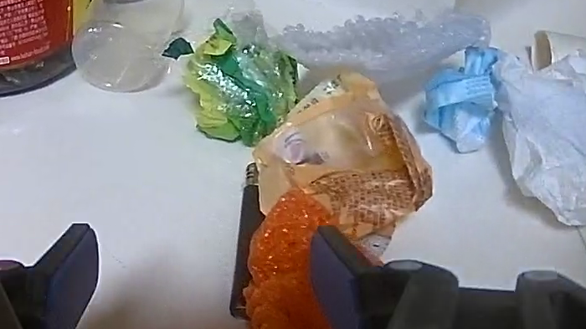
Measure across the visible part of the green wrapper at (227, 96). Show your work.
Real size ≈ 5.7 cm
Endpoints: (201, 131), (271, 41)
Size in pixels = √((271 - 201)² + (131 - 41)²) = 114 px
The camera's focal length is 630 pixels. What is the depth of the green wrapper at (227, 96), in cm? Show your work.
Distance = focal length × real size / size in pixels = 630 × 5.7 / 114 = 31.5 cm
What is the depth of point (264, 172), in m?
0.26
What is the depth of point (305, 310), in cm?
18.1
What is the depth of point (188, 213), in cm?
27.7
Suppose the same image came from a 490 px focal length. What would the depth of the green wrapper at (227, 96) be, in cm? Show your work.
Distance = focal length × real size / size in pixels = 490 × 5.7 / 114 = 24.5 cm
